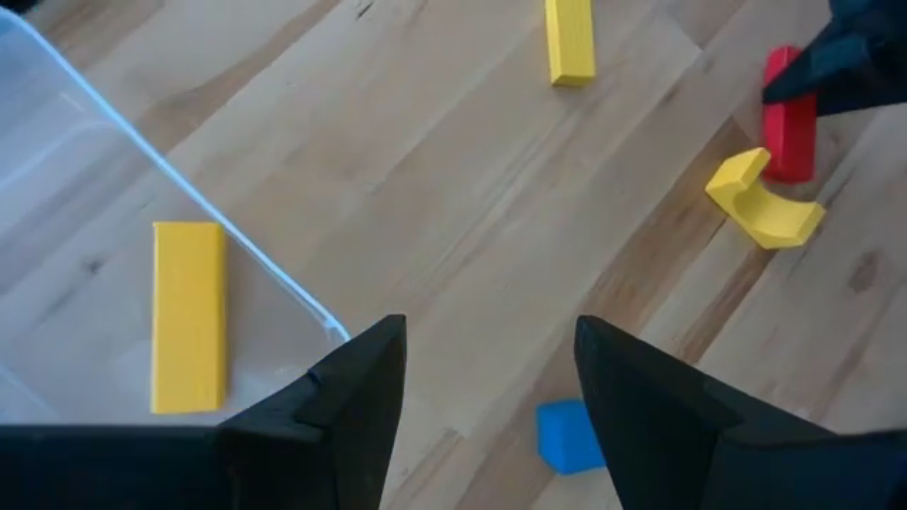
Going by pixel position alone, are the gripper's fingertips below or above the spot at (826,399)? Above.
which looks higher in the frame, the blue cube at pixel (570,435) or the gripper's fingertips The gripper's fingertips.
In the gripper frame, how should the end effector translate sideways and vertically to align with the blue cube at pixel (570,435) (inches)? Right: 2.0 in; down: 4.7 in.
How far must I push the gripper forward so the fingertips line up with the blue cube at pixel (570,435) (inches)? ~4.2 in.
